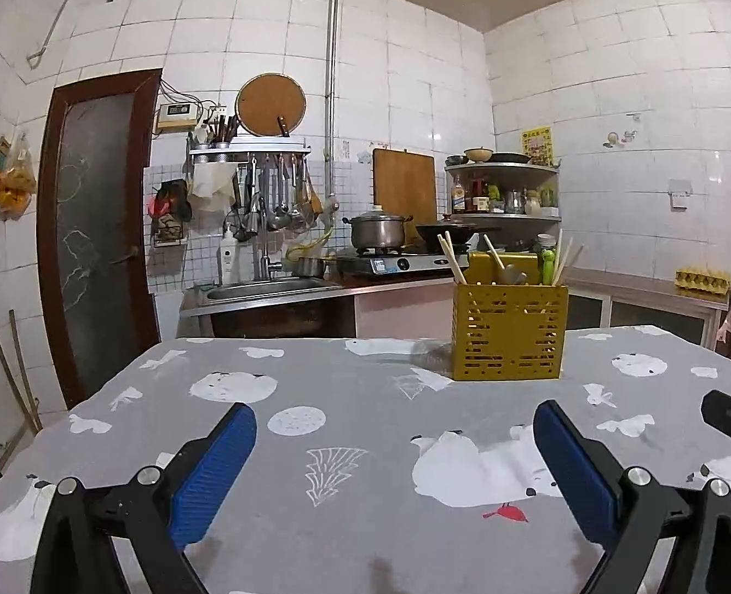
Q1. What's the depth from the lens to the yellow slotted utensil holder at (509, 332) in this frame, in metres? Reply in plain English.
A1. Somewhere near 0.406 meters.

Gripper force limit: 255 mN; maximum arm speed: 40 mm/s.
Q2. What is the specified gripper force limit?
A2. 255 mN

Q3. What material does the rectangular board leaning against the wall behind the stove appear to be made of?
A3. The board appears to be made of wood.

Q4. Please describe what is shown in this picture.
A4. The picture shows a kitchen with white tiled walls, a sink, a stove and hanging utensils, viewed across a patterned table with gripper fingers visible at the lower edge.

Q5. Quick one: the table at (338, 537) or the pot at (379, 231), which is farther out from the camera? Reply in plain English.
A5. The pot sits farther back.

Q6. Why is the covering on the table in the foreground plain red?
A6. The covering is not plain red; it is grey with white patterns.

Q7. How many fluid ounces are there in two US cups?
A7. There are 16 US fluid ounces in two US cups.

